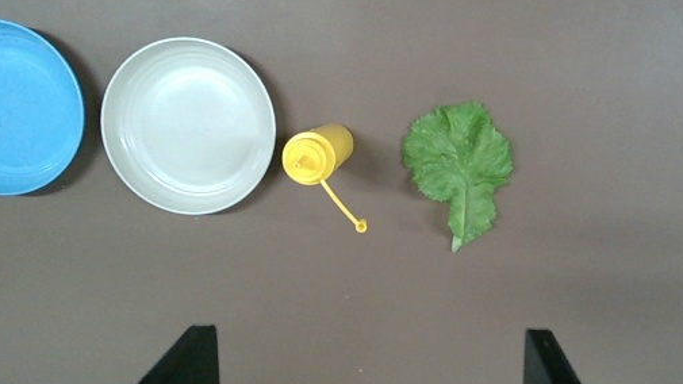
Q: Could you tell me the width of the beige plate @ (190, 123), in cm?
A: 19.7 cm
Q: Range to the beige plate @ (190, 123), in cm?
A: 60.2 cm
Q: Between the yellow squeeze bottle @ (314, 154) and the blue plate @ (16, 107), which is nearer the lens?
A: the yellow squeeze bottle
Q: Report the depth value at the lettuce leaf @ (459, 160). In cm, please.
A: 58.7 cm
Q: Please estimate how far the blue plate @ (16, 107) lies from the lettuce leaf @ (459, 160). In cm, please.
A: 51.2 cm
